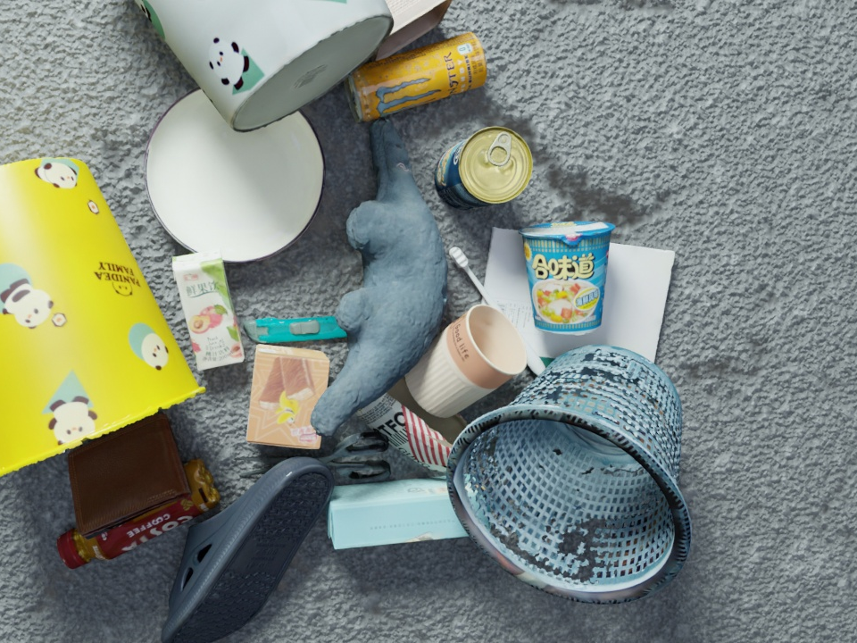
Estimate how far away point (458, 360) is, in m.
0.837
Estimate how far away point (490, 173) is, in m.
0.825
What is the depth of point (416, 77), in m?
0.847
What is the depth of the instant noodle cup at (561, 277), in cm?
87.6
